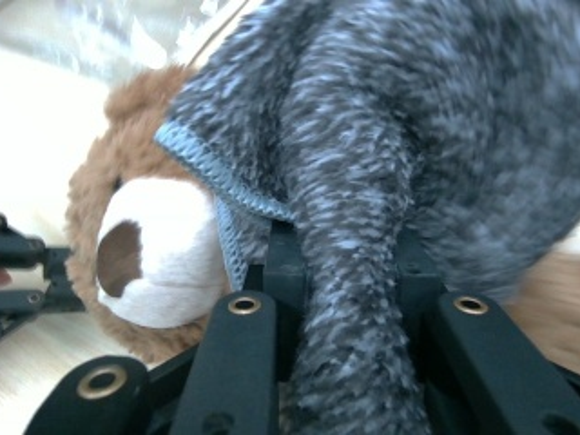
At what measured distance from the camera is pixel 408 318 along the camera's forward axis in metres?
0.078

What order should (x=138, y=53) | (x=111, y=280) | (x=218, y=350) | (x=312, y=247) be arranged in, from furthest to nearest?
(x=138, y=53)
(x=111, y=280)
(x=312, y=247)
(x=218, y=350)

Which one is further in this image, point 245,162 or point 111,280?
point 111,280

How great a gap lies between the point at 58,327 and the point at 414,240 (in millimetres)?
230

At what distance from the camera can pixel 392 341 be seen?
0.072 meters

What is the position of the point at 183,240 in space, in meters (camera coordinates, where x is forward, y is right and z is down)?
(0.141, -0.037, 0.008)

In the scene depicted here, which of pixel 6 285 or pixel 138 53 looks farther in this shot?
pixel 138 53

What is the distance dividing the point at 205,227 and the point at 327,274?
0.248 ft

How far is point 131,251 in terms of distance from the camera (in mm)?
145

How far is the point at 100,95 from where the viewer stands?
1.128 ft

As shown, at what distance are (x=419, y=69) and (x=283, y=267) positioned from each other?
0.165 feet

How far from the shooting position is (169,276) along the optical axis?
142mm

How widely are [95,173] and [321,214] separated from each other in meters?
0.138

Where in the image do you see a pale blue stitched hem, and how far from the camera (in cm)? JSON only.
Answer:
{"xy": [216, 173], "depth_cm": 9.0}

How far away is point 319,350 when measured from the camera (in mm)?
71

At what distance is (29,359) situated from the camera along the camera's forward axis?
227 mm

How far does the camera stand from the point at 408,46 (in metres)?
0.081

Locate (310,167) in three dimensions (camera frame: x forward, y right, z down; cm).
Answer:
(8.4, 0.5, -1.1)
